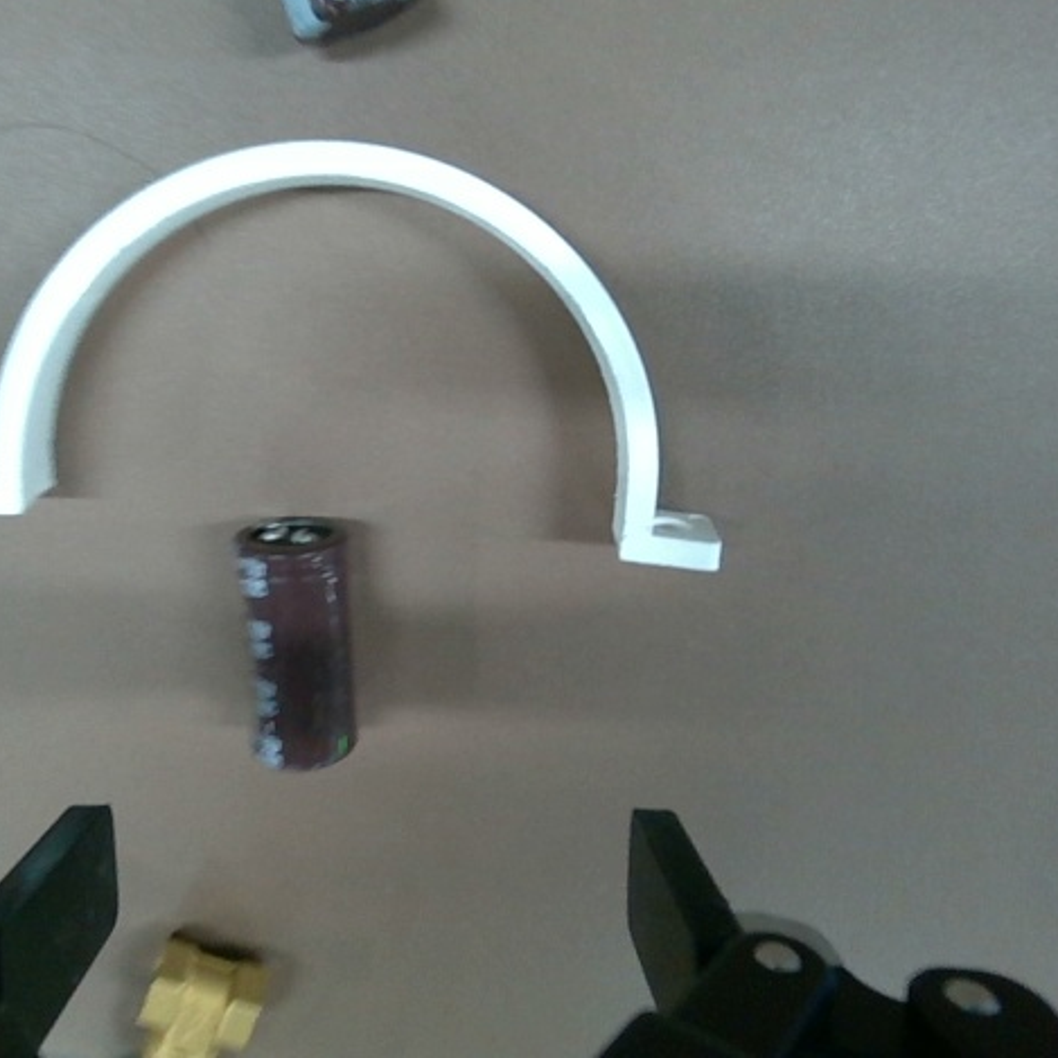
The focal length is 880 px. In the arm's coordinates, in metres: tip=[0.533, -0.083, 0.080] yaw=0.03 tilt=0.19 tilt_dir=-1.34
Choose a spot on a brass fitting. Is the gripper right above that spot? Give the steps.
Brass fitting: at (199, 995)
Going straight down, the gripper lands at: (378, 659)
Offset right in the picture: about -0.057 m
Offset up in the picture: about -0.101 m
Picture right, in the arm's axes = (cos(yaw), sin(yaw)) = (cos(0.03), sin(0.03)) = (1.000, 0.030)
Picture up, in the arm's axes = (-sin(yaw), cos(yaw)) = (-0.030, 1.000)
Move = offset right * picture right + offset up * picture up = -0.057 * (1.000, 0.030) + (-0.101) * (-0.030, 1.000) = (-0.054, -0.103) m
Goal = tip + move = (0.533, -0.083) + (-0.054, -0.103) = (0.479, -0.186) m
Distance to move = sqrt((-0.054)^2 + (-0.103)^2) = 0.116 m
Lined up (within 0.02 m)? 0.116 >= 0.02, so no
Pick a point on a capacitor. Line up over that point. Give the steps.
Capacitor: at (296, 646)
Going straight down, the gripper lands at: (378, 659)
Offset right in the picture: about -0.019 m
Offset up in the picture: about 0.018 m
Picture right, in the arm's axes = (cos(yaw), sin(yaw)) = (cos(0.03), sin(0.03)) = (1.000, 0.030)
Picture up, in the arm's axes = (-sin(yaw), cos(yaw)) = (-0.030, 1.000)
Move = offset right * picture right + offset up * picture up = -0.019 * (1.000, 0.030) + 0.018 * (-0.030, 1.000) = (-0.020, 0.017) m
Goal = tip + move = (0.533, -0.083) + (-0.020, 0.017) = (0.513, -0.066) m
Distance to move = sqrt((-0.020)^2 + 0.017^2) = 0.026 m
Already lined up (within 0.02 m)? 0.026 >= 0.02, so no
